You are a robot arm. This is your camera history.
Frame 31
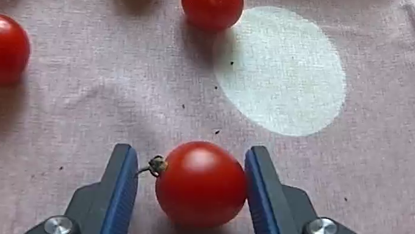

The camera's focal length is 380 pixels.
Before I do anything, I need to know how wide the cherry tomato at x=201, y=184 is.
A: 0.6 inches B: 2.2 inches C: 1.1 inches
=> C
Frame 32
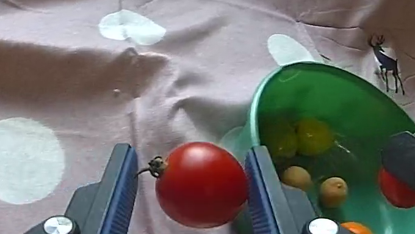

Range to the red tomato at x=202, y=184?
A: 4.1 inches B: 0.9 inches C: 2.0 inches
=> A
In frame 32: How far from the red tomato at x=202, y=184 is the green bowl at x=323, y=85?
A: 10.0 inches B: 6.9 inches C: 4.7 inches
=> A
